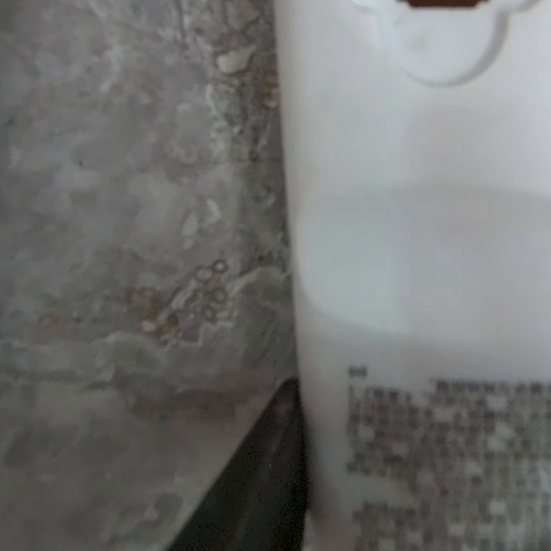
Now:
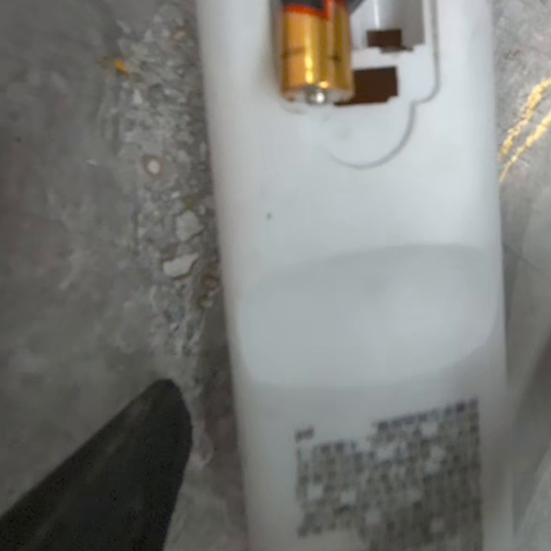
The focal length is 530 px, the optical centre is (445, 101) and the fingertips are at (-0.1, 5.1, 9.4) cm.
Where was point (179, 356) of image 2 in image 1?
[247, 163]
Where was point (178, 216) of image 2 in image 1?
[228, 0]
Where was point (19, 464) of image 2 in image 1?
[84, 289]
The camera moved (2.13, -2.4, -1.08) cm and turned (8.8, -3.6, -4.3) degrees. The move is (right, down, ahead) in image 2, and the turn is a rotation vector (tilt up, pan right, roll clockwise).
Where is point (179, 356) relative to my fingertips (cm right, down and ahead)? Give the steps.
Same point in image 1: (247, 163)
Lens distortion: small, but non-square pixels can throw off triangulation
Depth ~ 10.1 cm
Right of the camera ~ -5.0 cm
Down from the camera ~ 4.5 cm
Offset = (right, down, depth) - fingertips = (-5.0, 4.5, 10.1) - (-0.1, 5.1, 9.4) = (-4.9, -0.6, 0.7) cm
Between the fingers? maybe
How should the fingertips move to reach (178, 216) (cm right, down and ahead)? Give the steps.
Same point in image 1: (228, 0)
Lens distortion: small, but non-square pixels can throw off triangulation
Depth ~ 9.8 cm
Right of the camera = (x - centre x) * depth / focal length = (178 - 445) * 9.8 / 530 = -4.9 cm
Down from the camera = (y - centre y) * depth / focal length = (216 - 101) * 9.8 / 530 = 2.1 cm
Offset = (right, down, depth) - fingertips = (-4.9, 2.1, 9.8) - (-0.1, 5.1, 9.4) = (-4.8, -3.0, 0.4) cm
Between the fingers? no
